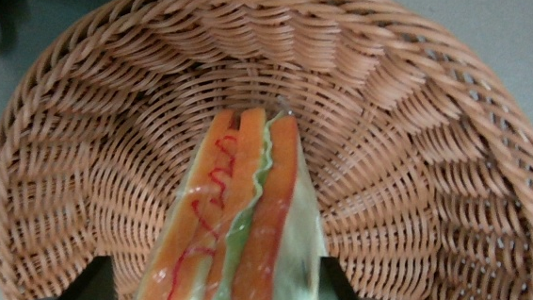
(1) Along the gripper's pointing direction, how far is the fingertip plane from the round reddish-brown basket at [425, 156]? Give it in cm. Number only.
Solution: 3.3
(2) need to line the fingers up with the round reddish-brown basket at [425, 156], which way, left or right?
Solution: right
